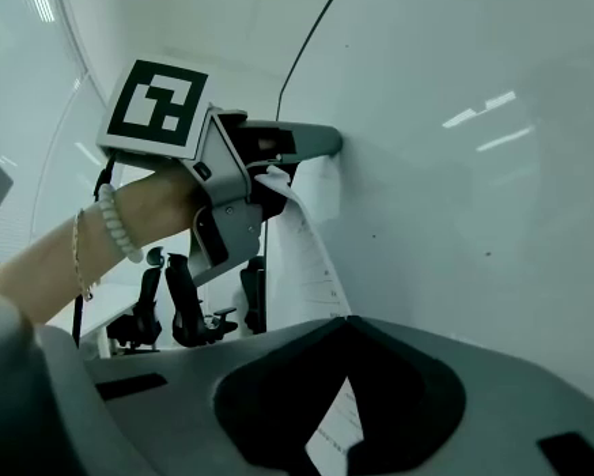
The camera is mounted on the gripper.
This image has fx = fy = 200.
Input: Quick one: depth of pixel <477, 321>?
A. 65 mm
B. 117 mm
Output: A.
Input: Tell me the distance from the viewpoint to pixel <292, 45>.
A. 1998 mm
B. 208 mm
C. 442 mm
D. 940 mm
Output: A.
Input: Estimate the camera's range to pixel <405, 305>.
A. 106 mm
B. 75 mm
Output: A.
